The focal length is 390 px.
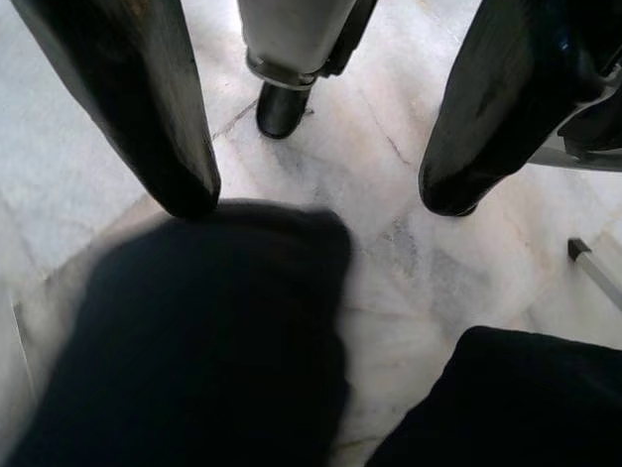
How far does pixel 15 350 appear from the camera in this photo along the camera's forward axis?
0.537 meters

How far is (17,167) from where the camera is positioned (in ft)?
1.762

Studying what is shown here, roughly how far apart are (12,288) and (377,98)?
1.903 ft

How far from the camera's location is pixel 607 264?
0.659 metres

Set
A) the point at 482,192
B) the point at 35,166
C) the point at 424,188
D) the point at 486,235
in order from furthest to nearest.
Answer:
the point at 486,235, the point at 35,166, the point at 424,188, the point at 482,192

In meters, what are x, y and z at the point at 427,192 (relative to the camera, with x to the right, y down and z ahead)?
(0.030, -0.011, 0.105)

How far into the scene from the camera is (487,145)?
0.070m

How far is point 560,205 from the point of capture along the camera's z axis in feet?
2.136

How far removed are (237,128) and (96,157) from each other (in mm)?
197

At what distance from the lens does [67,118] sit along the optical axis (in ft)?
1.786

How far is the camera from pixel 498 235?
2.083ft

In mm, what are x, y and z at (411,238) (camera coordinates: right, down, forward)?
(154, 8, 613)

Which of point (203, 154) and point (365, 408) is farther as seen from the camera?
point (365, 408)

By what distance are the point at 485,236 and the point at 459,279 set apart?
0.263 feet

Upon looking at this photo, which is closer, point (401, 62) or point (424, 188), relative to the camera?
point (424, 188)

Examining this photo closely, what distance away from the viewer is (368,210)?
0.602 m

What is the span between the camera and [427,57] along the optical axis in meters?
0.614

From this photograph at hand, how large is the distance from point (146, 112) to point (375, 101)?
583mm

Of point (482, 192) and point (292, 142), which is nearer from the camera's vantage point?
point (482, 192)

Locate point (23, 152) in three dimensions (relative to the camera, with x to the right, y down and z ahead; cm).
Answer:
(-38.9, -11.0, 53.8)

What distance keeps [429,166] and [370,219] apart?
0.503 m

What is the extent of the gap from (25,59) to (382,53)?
0.498 meters

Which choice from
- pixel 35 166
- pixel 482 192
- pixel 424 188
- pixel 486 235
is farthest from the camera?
pixel 486 235
